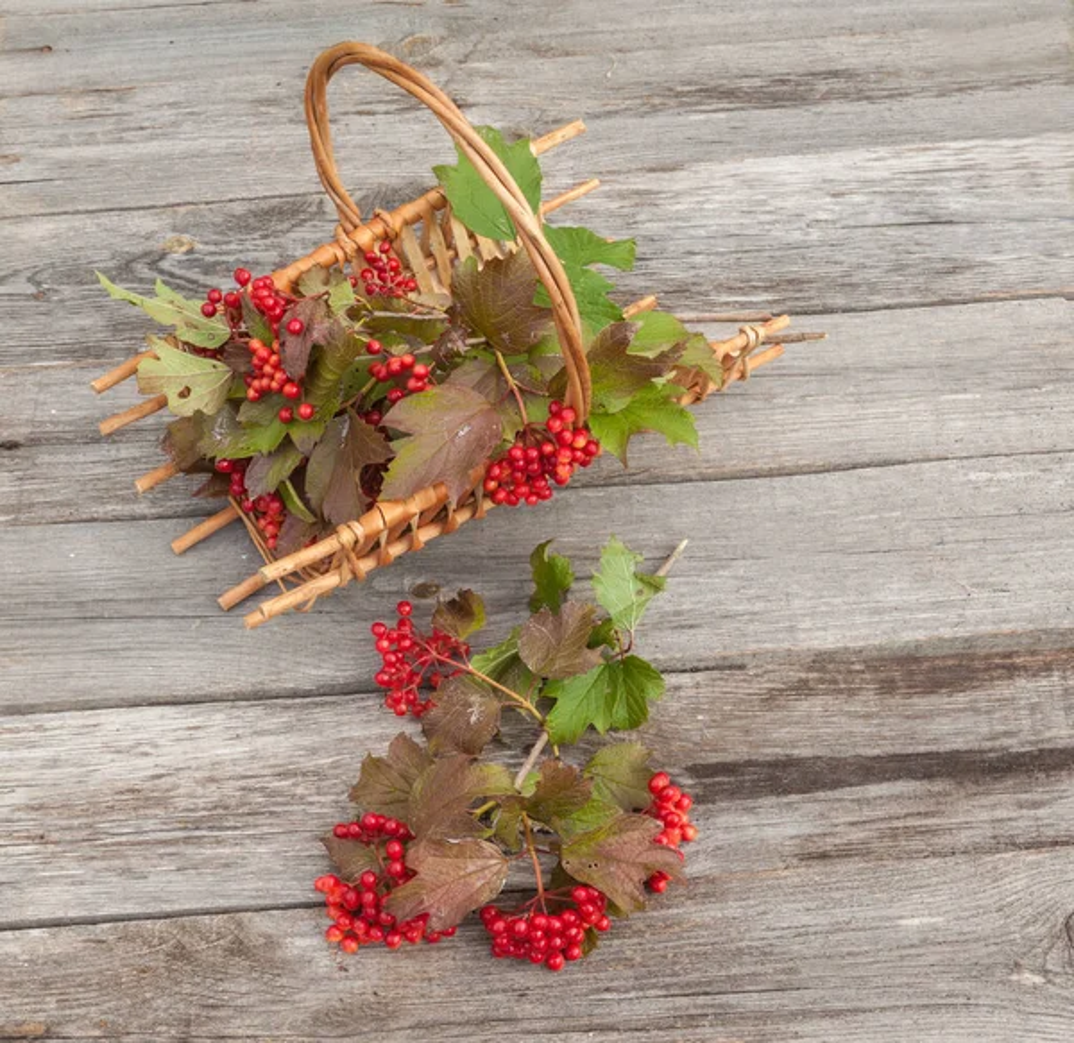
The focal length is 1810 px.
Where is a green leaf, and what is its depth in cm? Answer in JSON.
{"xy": [174, 313], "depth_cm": 99.7}
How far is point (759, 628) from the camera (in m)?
1.099
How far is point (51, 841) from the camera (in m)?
1.048
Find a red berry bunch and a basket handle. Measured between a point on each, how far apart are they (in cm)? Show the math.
Red berry bunch: at (373, 891), depth ≈ 98.1 cm
Basket handle: at (482, 165), depth ≈ 90.1 cm
Gap in the image plane ≈ 38.4 cm
Depth gap = 98.1 − 90.1 = 8.0 cm
Straight-line distance = √(gap in the image plane² + depth gap²) = √(38.4² + 8.0²) = 39.2 cm
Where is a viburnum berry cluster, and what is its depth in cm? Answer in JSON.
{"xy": [498, 807], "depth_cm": 99.0}
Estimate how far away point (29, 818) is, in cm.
105.4
